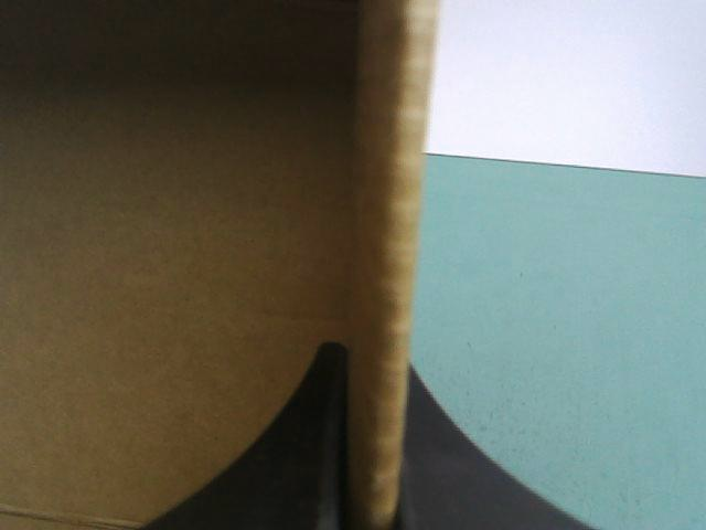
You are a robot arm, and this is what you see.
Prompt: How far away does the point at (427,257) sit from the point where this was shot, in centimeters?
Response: Estimated at 51.4 centimeters.

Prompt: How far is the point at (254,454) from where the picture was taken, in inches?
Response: 3.0 inches from the camera.

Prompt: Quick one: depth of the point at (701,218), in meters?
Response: 0.538 meters, roughly.

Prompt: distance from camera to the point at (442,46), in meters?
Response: Maybe 0.562 meters.

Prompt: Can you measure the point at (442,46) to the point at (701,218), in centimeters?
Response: Roughly 30.5 centimeters in a straight line.

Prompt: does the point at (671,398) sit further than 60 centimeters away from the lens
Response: No.

